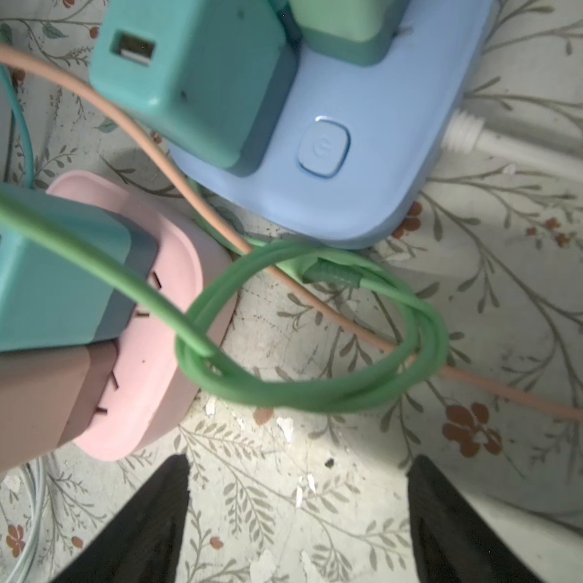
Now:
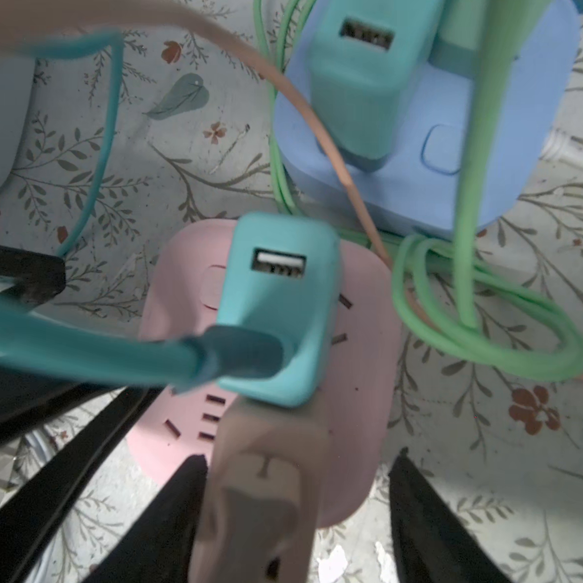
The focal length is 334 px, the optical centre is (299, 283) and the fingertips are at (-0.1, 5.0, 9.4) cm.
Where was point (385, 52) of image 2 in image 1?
[148, 65]
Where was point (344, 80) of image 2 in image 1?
[119, 98]
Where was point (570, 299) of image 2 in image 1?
[520, 302]
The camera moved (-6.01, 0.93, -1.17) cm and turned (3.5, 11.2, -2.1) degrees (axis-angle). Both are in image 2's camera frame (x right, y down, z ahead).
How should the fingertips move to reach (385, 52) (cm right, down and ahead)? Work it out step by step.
Match in image 1: (148, 65)
Lens distortion: small
With the camera's turn undone = (148, 65) rotated by (-3.5, -11.2, 2.1) degrees = (78, 64)
Parallax in x = 78 - 385 = -307 px
Pixels from centre = 78 - 299 = -221 px
Depth = (focal length * move right - pixels from centre * move ahead) / parallax = (334 * (-6.01) - (-221) * (-1.17)) / (-307) = (-2007.34 - 258.57) / (-307) = -2265.91 / (-307) = 7.4 cm
Right of the camera: about 1.9 cm
Down from the camera: about -4.8 cm
From the fingertips = (right, down, depth) - fingertips = (1.9, -4.8, 7.4) - (-0.1, 5.0, 9.4) = (2.0, -9.8, -2.0) cm
Is that point where the fingertips would close? no
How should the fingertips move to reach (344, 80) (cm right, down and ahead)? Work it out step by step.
Match in image 1: (119, 98)
Lens distortion: small
With the camera's turn undone = (119, 98) rotated by (-3.5, -11.2, 2.1) degrees = (40, 93)
Parallax in x = 40 - 344 = -304 px
Pixels from centre = 40 - 299 = -259 px
Depth = (focal length * move right - pixels from centre * move ahead) / parallax = (334 * (-6.01) - (-259) * (-1.17)) / (-304) = (-2007.34 - 303.03) / (-304) = -2310.37 / (-304) = 7.6 cm
Right of the camera: about 1.1 cm
Down from the camera: about -4.3 cm
From the fingertips = (right, down, depth) - fingertips = (1.1, -4.3, 7.6) - (-0.1, 5.0, 9.4) = (1.2, -9.3, -1.8) cm
Is that point where the fingertips would close? no
